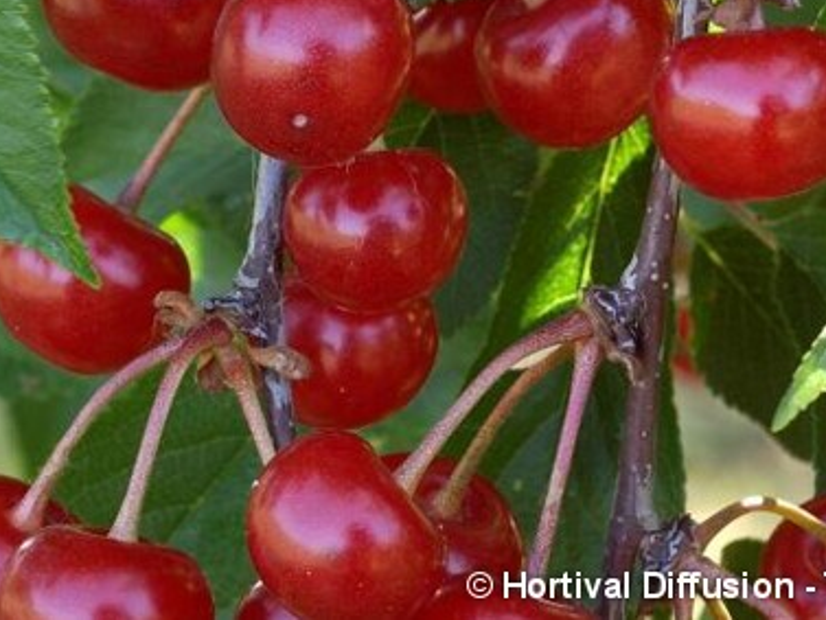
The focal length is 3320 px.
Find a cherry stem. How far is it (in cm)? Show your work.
Position in the image: (564, 454)
Opposite edges: (535, 575), (594, 340)
Size in the image = sqrt((594 - 535)^2 + (575 - 340)^2) = 242 px
True size: about 2.4 cm
Depth = focal length * true size / size in the image = 3320 * 2.4 / 242 = 32.9 cm
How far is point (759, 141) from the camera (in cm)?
32.8
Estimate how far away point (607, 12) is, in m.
0.360
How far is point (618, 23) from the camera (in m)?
0.360
